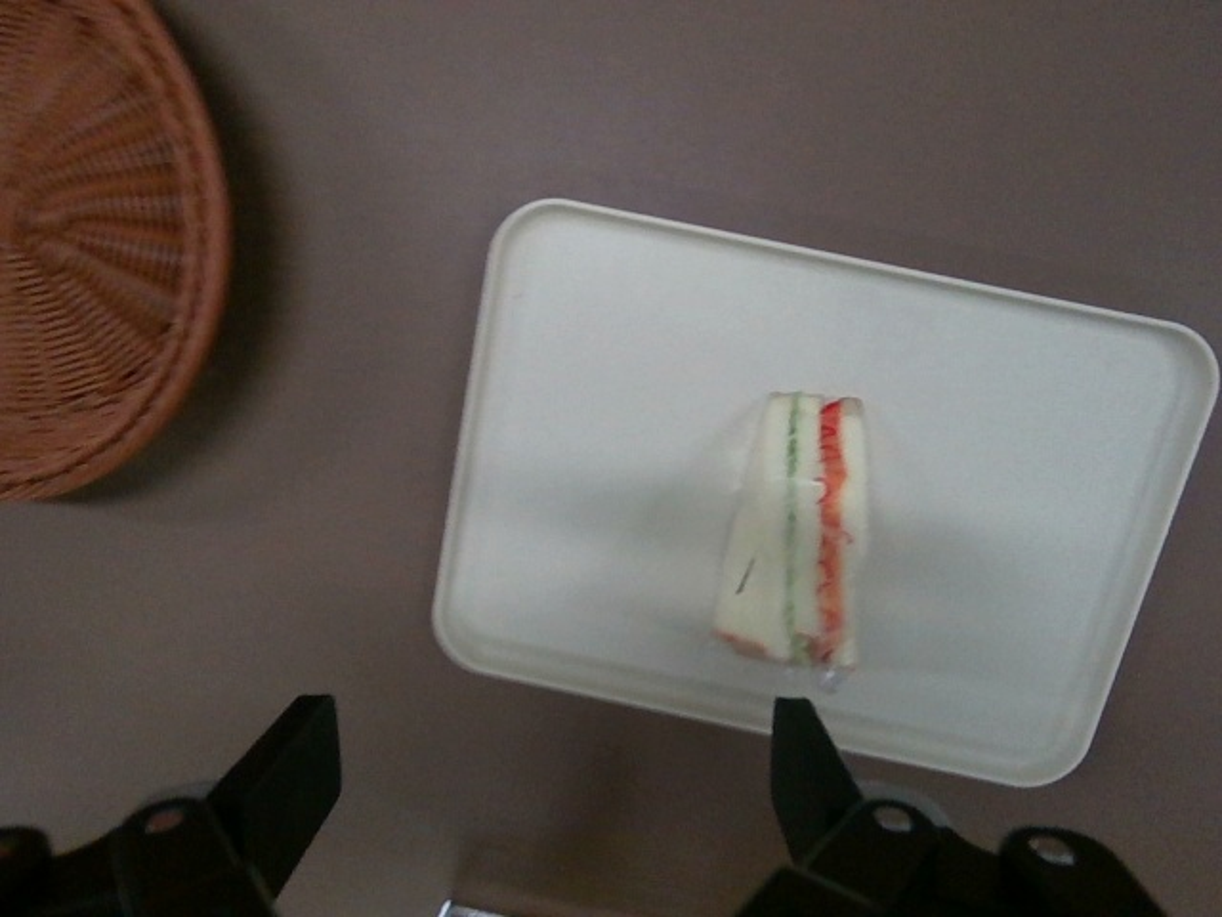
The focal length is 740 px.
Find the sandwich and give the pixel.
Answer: (799, 526)
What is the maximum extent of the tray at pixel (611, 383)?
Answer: about 383 millimetres
